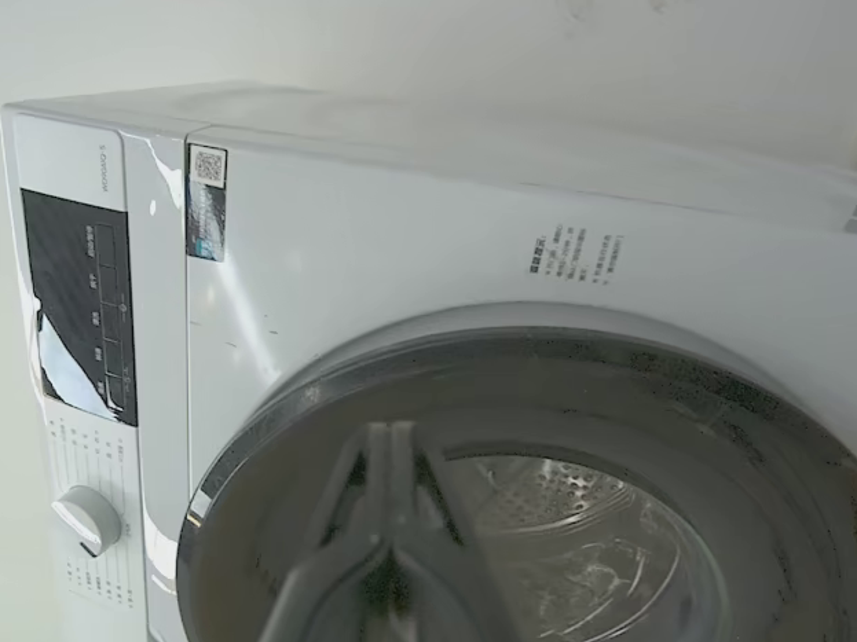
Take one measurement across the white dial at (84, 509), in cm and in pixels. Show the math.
Actual size ≈ 5.5 cm
Edge pixels: (69, 490), (112, 545)
Apparent size = √((112 - 69)² + (545 - 490)²) = 70 px
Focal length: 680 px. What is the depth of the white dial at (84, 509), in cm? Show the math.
Depth = focal length · actual size / apparent size = 680 · 5.5 / 70 = 53.4 cm
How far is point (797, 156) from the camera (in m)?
0.849
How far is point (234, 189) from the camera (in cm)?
39.5
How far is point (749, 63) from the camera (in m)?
0.816
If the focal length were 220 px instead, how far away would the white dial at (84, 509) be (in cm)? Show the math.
Depth = focal length · actual size / apparent size = 220 · 5.5 / 70 = 17.3 cm
